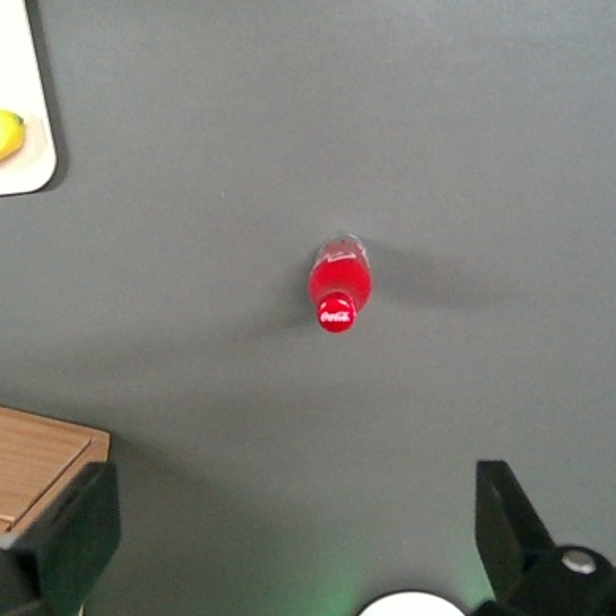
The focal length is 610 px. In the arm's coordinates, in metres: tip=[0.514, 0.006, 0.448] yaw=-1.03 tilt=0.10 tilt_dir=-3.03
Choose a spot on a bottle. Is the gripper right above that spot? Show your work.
Bottle: pixel (339, 282)
Where the gripper would land: (338, 218)
Gap right in the image ≈ 0.004 m
Gap up in the image ≈ -0.027 m
Image right, in the arm's axes = (cos(yaw), sin(yaw)) = (cos(-1.03), sin(-1.03)) = (0.515, -0.857)
Image up, in the arm's axes = (-sin(yaw), cos(yaw)) = (0.857, 0.515)
Move = gap right · image right + gap up · image up = 0.004 · (0.515, -0.857) + (-0.027) · (0.857, 0.515) = (-0.021, -0.017) m
Target = tip + move = (0.514, 0.006) + (-0.021, -0.017) = (0.493, -0.011) m
Distance to move = √((-0.021)² + (-0.017)²) = 0.027 m
Lined up (within 0.02 m)? 0.027 ≥ 0.02, so no
